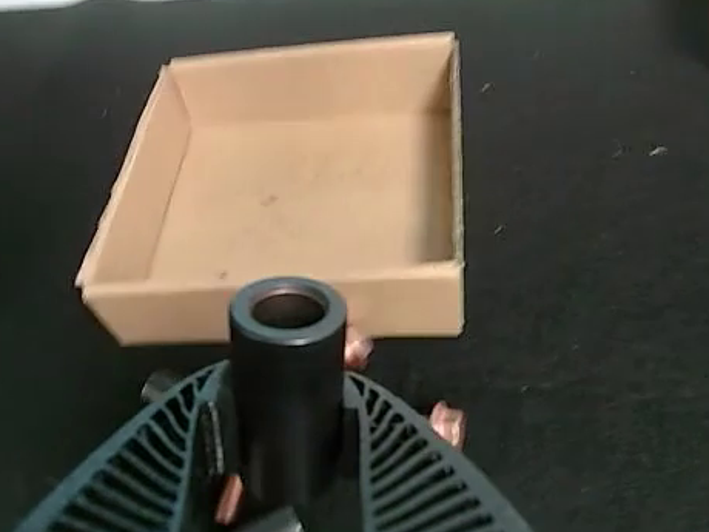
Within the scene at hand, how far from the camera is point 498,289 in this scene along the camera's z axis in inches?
12.33

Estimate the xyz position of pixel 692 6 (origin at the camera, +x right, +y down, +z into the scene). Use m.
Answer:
(0.193, -0.149, 0.418)

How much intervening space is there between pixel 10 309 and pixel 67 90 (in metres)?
0.189

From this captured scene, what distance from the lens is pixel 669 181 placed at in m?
0.337

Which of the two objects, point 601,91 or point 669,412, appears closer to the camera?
point 669,412

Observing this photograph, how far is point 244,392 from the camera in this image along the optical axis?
0.119 m

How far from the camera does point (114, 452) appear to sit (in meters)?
0.101

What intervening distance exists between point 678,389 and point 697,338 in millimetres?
25

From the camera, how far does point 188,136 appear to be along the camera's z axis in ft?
1.324

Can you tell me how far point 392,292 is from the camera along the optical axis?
0.283 meters

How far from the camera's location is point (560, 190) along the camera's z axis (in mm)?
345

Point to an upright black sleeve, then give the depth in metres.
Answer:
(287, 389), 0.115 metres

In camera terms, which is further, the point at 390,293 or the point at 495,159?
the point at 495,159

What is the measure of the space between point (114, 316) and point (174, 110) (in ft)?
0.455

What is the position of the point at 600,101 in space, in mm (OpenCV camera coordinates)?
(129, -87, 381)

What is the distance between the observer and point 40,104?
1.535 feet

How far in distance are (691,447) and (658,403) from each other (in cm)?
1.9

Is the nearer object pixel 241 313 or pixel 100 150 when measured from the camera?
pixel 241 313
